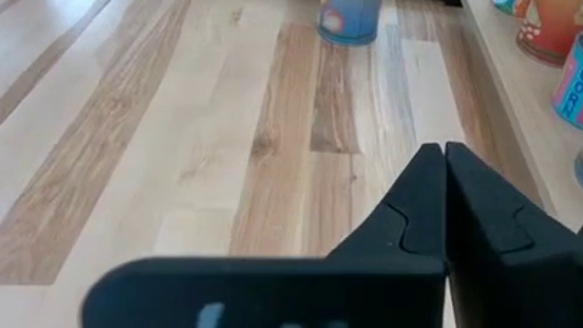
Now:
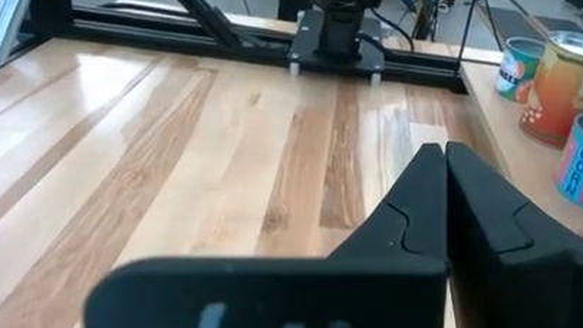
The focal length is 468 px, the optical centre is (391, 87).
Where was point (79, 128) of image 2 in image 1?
[50, 52]
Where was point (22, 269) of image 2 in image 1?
[5, 204]
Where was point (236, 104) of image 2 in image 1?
[216, 22]
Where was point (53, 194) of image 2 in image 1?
[29, 125]
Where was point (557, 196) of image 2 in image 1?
[555, 117]
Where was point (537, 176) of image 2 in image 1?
[534, 95]
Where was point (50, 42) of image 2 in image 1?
out of view
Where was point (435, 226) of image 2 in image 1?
on the gripper
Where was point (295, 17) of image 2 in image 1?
out of view
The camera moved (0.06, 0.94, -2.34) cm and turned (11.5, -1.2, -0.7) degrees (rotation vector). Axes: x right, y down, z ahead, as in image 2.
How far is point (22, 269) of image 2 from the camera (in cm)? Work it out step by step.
Match in image 1: (5, 204)
Lens distortion: too large to triangulate
Depth by eye ≈ 29.5 cm
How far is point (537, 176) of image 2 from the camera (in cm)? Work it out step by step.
Match in image 1: (534, 95)
Lens distortion: small
Without the rotation = (534, 95) rotated by (-11.5, 1.2, 0.7) degrees = (548, 193)
Shift in y = 193 − 176 = 17 px
Pixels from centre = 193 − 87 = 106 px
Depth = (focal length × move down − pixels from centre × move ahead) ÷ shift = (468 × 0.94 − 106 × (-2.34)) ÷ 17 = (439.92 − (-248.04)) ÷ 17 = 687.96 ÷ 17 = 40.5 cm
